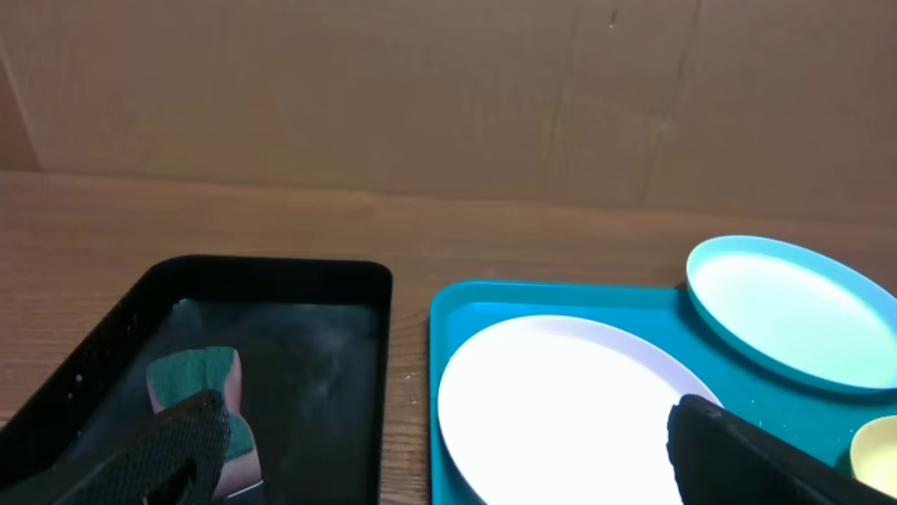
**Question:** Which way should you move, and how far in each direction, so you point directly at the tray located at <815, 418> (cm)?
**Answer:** Right: 25.9 centimetres and down: 17.4 centimetres

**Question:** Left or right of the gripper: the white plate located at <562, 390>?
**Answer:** Right

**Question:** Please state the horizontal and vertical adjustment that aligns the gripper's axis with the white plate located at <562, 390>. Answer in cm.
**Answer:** Right: 7.9 centimetres and down: 15.5 centimetres

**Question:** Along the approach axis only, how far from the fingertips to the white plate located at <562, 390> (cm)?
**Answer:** About 17.4 centimetres

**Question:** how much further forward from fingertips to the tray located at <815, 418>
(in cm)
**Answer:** About 16.6 centimetres

